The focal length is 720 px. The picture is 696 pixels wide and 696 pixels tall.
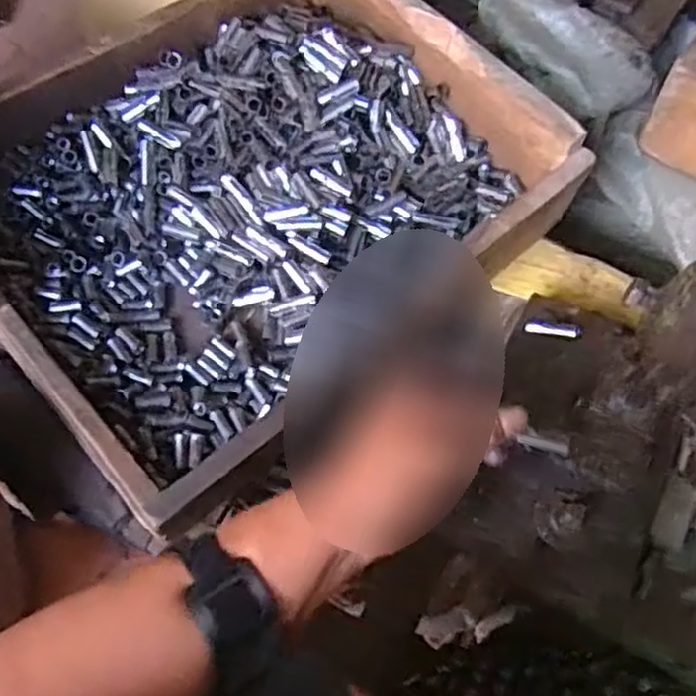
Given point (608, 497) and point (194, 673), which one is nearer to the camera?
point (194, 673)

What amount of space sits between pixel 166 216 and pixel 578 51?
415 mm

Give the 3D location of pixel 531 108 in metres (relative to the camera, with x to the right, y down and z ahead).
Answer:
(0.146, -0.193, 0.582)

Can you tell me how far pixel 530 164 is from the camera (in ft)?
2.005

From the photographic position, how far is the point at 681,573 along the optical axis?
499 millimetres

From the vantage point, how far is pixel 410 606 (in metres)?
0.530

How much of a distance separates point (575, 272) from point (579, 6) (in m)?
0.273

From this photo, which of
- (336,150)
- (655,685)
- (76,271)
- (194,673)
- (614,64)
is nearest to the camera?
(194,673)

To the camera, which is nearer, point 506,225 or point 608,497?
point 608,497

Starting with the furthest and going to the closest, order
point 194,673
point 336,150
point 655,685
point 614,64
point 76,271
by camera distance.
point 614,64 → point 336,150 → point 76,271 → point 655,685 → point 194,673

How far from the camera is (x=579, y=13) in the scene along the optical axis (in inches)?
27.71

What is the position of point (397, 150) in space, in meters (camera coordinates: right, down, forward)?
(0.043, -0.172, 0.624)

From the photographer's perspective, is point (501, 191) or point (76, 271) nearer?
point (76, 271)

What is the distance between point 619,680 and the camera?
0.498 metres

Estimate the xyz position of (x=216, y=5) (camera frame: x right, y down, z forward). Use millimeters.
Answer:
(-118, -306, 624)

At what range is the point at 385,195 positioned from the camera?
24.33 inches

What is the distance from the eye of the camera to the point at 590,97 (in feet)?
2.188

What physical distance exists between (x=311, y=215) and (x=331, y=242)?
0.028 metres

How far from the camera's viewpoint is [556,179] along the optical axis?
1.891 feet

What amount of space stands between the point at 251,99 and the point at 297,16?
0.096 m

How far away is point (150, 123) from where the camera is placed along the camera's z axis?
601mm

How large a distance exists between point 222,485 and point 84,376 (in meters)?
0.128

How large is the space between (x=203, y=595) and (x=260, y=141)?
390 mm
